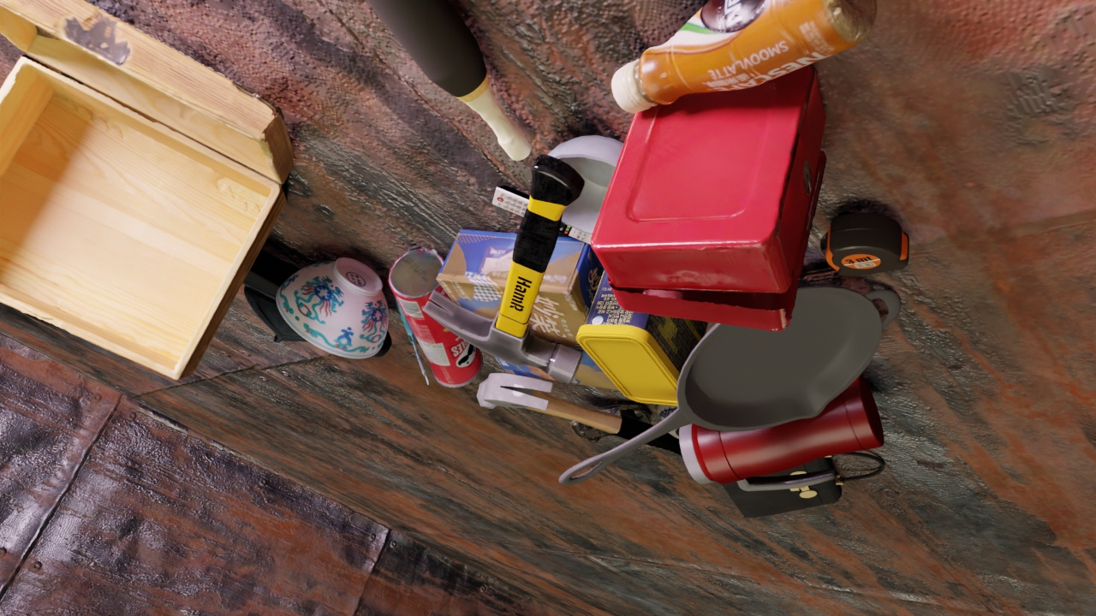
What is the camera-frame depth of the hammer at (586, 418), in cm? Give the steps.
Edges: (480, 383), (678, 444)
True span across the view ≈ 26.7 cm
Span in the image = √((678 - 480)² + (444 - 383)²) = 207 px
Focal length ≈ 790 px
Depth = focal length × true span / span in the image = 790 × 26.7 / 207 = 101.9 cm
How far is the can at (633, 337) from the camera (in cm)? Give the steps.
Edges: (578, 329), (677, 381)
True span across the view ≈ 10.9 cm
Span in the image = √((677 - 578)² + (381 - 329)²) = 112 px
Depth = focal length × true span / span in the image = 790 × 10.9 / 112 = 76.9 cm
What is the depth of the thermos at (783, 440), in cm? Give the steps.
Edges: (684, 462), (876, 410)
True span across the view ≈ 21.6 cm
Span in the image = √((876 - 684)² + (462 - 410)²) = 199 px
Depth = focal length × true span / span in the image = 790 × 21.6 / 199 = 85.7 cm
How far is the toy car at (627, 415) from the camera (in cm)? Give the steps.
Edges: (570, 425), (651, 415)
True span across the view ≈ 11.4 cm
Span in the image = √((651 - 570)² + (425 - 415)²) = 82 px
Depth = focal length × true span / span in the image = 790 × 11.4 / 82 = 109.8 cm
